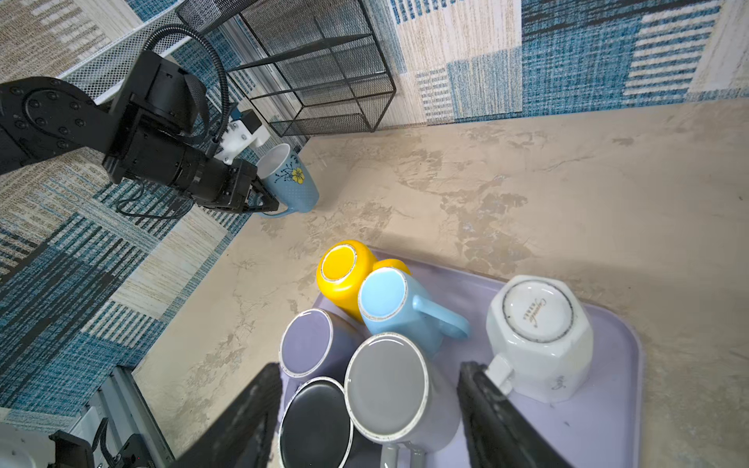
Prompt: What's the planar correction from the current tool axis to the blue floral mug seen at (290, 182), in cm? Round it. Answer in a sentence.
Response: The alignment correction needed for the blue floral mug seen at (290, 182) in the gripper frame is 13 cm to the left and 4 cm down.

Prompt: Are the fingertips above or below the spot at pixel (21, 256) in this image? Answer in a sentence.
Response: The fingertips appear below the spot at pixel (21, 256) in the image.

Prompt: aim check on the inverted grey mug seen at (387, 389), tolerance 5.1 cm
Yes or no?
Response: No.

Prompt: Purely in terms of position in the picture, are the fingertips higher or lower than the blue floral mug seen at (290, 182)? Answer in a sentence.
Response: The fingertips are lower in the picture.

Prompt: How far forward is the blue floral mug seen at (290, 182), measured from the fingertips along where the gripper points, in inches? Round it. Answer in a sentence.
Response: The approach depth from the fingertips to the blue floral mug seen at (290, 182) is about 14 in.

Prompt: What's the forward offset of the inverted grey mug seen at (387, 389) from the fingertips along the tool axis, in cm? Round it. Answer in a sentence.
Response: The along-axis distance from the fingertips to the inverted grey mug seen at (387, 389) works out to 7 cm.

